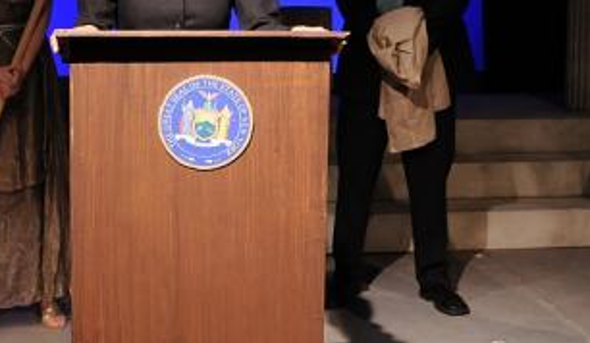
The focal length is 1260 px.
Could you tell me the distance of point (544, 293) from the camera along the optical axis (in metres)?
4.88

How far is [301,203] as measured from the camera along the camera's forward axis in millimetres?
2519

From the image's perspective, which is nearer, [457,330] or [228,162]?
[228,162]

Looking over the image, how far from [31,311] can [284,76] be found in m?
2.42

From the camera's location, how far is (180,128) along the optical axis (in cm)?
243

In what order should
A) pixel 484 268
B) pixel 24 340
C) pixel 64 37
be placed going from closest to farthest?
pixel 64 37
pixel 24 340
pixel 484 268

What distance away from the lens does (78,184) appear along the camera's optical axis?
8.00ft

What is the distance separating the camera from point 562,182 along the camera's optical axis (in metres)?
5.91

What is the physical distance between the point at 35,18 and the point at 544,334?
201cm

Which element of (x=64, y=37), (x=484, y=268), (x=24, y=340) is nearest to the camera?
(x=64, y=37)

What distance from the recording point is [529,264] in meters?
5.32

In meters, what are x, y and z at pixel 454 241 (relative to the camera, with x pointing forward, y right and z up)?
(5.55, 0.68, -0.30)

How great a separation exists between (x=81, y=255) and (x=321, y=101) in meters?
0.56

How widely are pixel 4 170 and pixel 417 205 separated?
1480mm

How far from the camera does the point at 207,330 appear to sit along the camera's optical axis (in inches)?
100

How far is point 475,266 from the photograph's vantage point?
17.3 feet

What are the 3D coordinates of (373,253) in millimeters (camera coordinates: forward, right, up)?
(5497, 331, -349)

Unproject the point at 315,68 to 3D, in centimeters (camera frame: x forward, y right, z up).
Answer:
(246, 4, 20)

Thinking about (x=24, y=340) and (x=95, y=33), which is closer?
(x=95, y=33)

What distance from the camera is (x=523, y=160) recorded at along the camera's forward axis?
5926mm

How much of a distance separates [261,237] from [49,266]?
2.03 m

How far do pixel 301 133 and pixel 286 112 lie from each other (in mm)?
53
